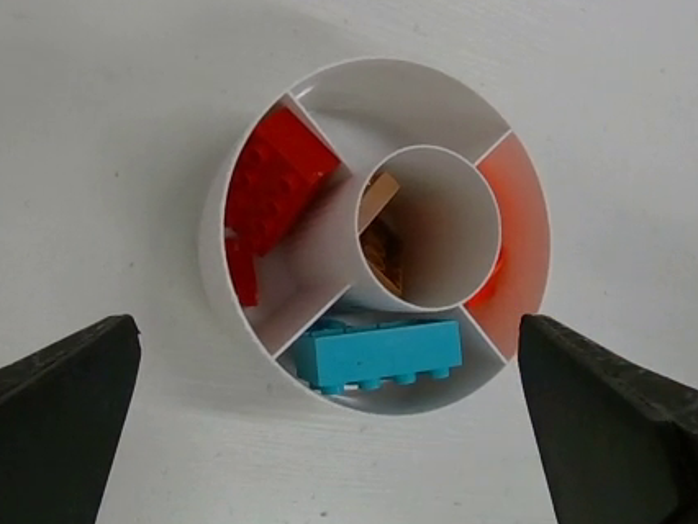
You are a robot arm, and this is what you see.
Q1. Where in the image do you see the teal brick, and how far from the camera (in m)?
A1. [385, 351], 0.258 meters

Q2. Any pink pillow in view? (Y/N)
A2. N

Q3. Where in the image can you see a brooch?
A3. I can't spot any brooch.

